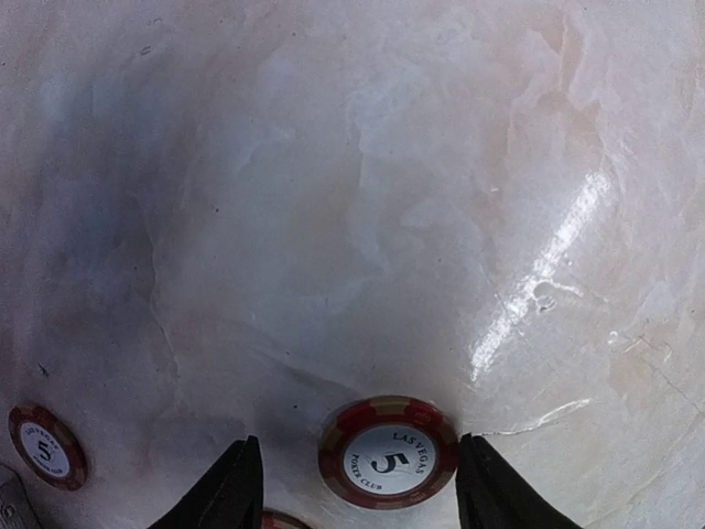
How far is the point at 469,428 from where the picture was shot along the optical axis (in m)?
0.100

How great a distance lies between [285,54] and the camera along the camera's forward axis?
86 mm

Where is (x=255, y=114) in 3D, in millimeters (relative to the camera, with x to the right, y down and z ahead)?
(-24, -37, 88)

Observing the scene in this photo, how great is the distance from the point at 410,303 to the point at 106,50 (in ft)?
0.369

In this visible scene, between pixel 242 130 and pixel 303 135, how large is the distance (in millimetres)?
15

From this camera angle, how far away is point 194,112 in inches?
3.48

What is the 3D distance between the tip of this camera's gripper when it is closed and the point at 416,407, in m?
0.021

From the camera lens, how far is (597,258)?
92 millimetres

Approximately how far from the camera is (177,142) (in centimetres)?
9.0

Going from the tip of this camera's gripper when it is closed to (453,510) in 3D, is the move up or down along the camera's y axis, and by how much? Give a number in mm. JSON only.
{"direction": "down", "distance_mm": 28}

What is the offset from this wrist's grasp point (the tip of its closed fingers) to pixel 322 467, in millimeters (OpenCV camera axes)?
(-10, 8, 8)

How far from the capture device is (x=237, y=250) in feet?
0.307

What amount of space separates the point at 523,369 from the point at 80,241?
0.429 ft

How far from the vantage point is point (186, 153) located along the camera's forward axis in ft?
0.296

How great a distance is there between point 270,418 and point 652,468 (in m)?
0.141

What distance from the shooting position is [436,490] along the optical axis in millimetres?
103

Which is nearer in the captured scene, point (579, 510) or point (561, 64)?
point (561, 64)

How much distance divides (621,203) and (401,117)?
6.6 centimetres

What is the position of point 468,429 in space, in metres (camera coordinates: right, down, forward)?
(0.032, 0.046, 0.100)

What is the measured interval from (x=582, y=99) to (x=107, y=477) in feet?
0.642

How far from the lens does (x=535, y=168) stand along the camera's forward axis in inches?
3.51

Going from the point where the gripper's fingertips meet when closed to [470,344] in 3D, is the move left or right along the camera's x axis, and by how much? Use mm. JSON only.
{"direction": "right", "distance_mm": 29}

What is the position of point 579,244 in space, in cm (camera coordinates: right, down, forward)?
(6.0, -0.6, 9.2)
